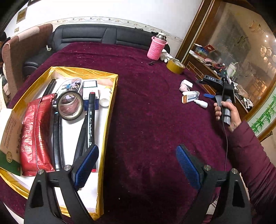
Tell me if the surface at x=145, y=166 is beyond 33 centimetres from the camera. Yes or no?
No

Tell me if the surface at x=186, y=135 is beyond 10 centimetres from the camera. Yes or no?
Yes

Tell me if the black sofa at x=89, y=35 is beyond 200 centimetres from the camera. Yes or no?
No

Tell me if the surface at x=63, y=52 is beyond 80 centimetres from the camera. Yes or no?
No

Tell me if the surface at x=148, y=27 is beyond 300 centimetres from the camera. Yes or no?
No

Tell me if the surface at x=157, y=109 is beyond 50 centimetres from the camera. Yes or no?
No

